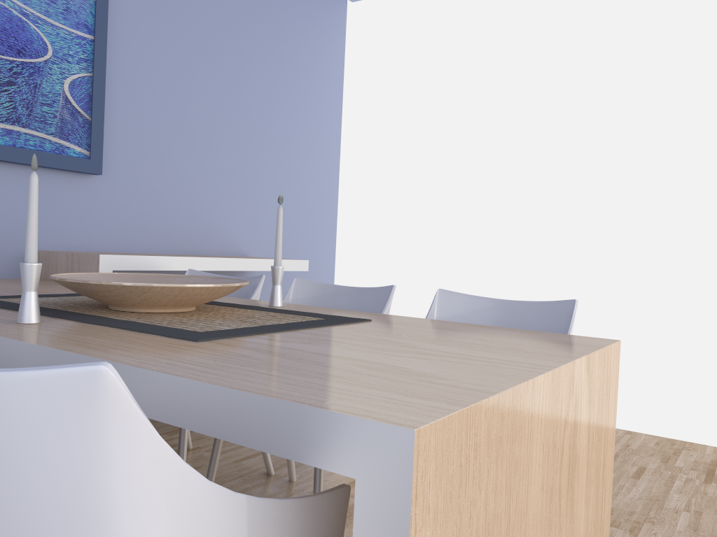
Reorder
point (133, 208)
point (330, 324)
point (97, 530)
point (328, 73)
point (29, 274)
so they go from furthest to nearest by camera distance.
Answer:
1. point (328, 73)
2. point (133, 208)
3. point (330, 324)
4. point (29, 274)
5. point (97, 530)

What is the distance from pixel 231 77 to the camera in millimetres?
3541

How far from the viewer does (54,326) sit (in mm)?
1235

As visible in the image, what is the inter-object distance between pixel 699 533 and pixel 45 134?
2.91 meters

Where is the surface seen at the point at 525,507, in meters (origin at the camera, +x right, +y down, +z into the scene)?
(0.25, 0.36, 0.93)

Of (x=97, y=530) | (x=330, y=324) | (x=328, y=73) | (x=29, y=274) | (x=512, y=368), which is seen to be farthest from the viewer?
(x=328, y=73)

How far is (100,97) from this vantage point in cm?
279

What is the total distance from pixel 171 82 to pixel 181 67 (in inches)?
4.2

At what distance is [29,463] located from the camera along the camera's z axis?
544mm

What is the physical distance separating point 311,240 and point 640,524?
2.68m

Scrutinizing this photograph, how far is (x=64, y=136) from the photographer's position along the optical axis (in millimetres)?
2666

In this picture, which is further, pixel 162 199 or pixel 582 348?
pixel 162 199

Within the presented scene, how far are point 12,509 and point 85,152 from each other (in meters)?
2.48

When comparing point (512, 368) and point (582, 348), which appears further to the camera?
point (582, 348)

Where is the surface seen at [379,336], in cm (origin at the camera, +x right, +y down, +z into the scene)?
(5, 15, 132)

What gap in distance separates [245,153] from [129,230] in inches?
36.0

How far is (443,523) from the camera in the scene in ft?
2.28

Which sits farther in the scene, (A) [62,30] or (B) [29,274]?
(A) [62,30]

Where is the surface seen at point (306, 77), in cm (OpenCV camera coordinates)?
(-34, -126, 409)

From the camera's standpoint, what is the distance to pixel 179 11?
10.6 ft

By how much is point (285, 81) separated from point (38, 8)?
162 cm

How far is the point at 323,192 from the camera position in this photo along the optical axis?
4.31 metres

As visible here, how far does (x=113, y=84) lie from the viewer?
9.59ft
